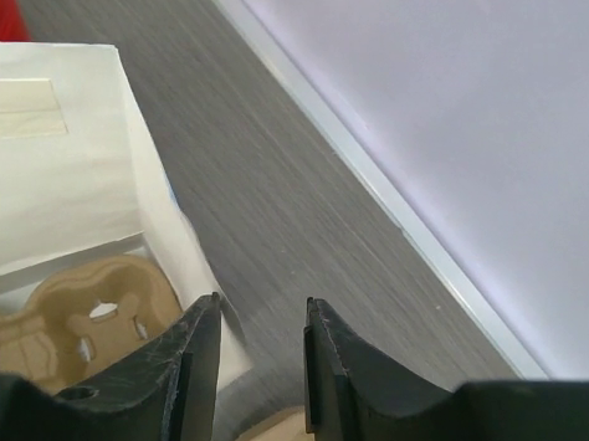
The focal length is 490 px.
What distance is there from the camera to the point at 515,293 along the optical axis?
0.470 metres

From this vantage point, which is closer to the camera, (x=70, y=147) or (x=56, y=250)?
(x=70, y=147)

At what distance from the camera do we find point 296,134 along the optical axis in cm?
47.8

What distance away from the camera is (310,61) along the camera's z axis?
50.1 centimetres

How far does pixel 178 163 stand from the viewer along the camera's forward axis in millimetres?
436

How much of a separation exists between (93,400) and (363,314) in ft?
1.286

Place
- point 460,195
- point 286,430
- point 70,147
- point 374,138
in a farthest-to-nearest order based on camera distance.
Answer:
1. point 374,138
2. point 460,195
3. point 286,430
4. point 70,147

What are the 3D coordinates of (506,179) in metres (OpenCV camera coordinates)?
(0.171, -0.033, 0.402)

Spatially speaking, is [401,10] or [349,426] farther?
[401,10]

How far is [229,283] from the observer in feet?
1.370

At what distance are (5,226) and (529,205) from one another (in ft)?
1.249

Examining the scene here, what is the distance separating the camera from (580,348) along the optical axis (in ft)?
1.460

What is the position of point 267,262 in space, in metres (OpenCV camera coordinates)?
(-0.024, 0.038, 0.433)

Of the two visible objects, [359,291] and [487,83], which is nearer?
[487,83]

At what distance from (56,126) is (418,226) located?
36.6 centimetres

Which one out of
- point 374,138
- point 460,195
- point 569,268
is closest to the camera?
point 569,268

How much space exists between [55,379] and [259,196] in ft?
0.740

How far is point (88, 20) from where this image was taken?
0.452 metres

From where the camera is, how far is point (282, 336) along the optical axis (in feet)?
1.369

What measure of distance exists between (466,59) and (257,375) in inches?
11.62

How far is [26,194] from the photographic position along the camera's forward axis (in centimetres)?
25.7

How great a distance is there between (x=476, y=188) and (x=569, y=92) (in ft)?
0.404

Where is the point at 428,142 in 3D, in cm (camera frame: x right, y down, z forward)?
(11.9, -6.9, 44.5)
